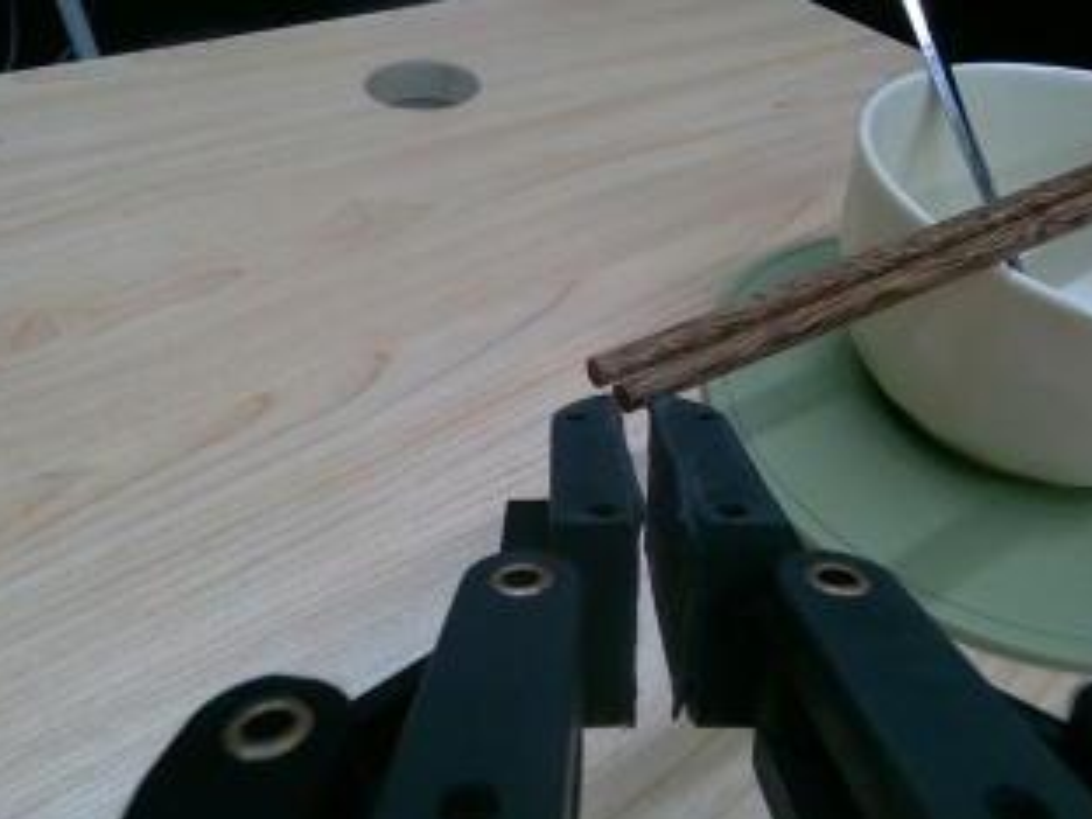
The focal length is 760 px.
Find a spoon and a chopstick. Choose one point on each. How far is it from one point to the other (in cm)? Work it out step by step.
Spoon: at (939, 71), depth ≈ 19.6 cm
Chopstick: at (957, 236), depth ≈ 12.9 cm
Difference in the image plane ≈ 6.7 cm
Depth difference = 19.6 − 12.9 = 6.7 cm
Distance = √(difference in the image plane² + depth difference²) = √(6.7² + 6.7²) = 9.5 cm
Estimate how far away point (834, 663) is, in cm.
6.1
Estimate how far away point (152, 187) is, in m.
0.27
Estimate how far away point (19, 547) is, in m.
0.17
